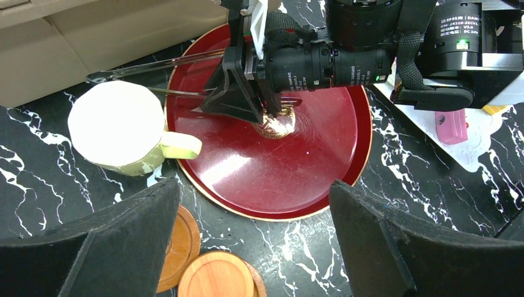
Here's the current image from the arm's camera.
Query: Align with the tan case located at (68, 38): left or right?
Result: left
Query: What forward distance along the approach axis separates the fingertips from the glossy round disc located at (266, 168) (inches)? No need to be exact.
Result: 6 inches
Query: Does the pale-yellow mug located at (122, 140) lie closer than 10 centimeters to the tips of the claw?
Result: no
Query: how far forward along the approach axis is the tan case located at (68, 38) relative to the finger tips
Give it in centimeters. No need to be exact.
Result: 18 centimeters
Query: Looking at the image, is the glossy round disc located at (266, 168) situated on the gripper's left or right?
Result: right
